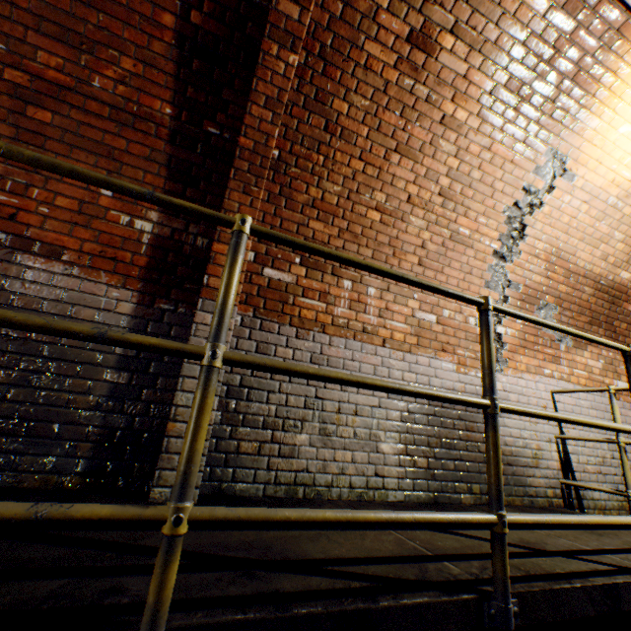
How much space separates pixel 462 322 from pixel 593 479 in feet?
8.04

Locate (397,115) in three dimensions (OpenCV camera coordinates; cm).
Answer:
(75, -181, 286)

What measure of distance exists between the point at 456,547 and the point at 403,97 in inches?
132

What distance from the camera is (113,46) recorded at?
7.39 ft

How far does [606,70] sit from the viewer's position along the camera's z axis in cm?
280

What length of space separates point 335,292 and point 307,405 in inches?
40.8

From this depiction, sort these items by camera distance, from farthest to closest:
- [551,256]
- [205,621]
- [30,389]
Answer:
[551,256] → [30,389] → [205,621]

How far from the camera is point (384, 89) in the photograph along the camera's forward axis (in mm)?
2732

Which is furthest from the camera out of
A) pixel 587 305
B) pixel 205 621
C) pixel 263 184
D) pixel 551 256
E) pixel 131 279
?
pixel 587 305

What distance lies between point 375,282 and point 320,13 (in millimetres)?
2154

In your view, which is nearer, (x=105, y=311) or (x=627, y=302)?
(x=105, y=311)

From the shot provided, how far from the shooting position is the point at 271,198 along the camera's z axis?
2758 mm

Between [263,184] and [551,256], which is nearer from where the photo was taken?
[263,184]

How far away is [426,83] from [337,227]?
4.71 feet

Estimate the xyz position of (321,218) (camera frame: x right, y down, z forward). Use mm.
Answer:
(59, -899, 2920)

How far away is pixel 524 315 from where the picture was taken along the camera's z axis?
66.6 inches

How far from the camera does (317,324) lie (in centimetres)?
277

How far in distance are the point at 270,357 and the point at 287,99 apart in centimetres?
214

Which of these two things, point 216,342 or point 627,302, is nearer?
point 216,342

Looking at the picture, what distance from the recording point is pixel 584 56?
2.71m

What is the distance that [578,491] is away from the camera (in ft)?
11.5

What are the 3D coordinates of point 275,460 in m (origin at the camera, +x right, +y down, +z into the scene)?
(-0.30, 1.09, 2.37)

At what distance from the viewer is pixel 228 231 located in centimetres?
239
